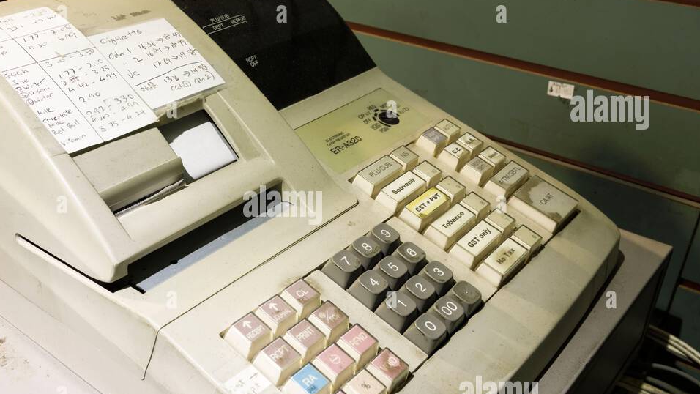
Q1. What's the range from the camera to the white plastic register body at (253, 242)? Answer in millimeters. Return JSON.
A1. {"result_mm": 620}

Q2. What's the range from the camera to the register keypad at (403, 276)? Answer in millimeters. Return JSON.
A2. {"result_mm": 616}

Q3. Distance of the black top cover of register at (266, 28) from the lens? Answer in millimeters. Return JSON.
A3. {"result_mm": 728}

